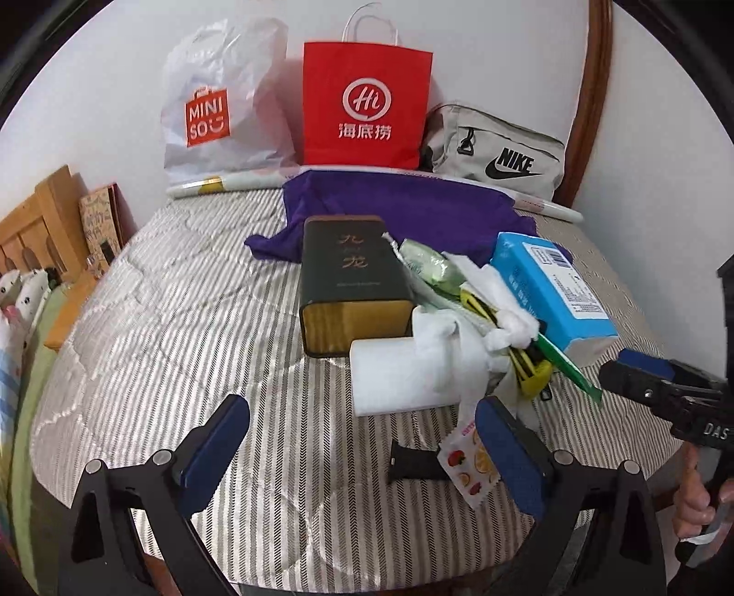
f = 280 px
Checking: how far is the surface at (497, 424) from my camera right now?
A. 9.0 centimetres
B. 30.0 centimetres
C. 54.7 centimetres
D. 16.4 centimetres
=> A.
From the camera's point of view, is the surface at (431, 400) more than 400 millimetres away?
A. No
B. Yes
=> A.
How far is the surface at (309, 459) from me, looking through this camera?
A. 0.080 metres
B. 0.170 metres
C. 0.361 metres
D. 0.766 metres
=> B.
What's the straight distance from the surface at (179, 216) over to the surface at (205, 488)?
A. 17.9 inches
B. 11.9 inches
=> A.
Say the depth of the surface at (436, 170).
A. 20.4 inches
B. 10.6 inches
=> A.
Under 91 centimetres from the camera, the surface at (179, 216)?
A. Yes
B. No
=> A.
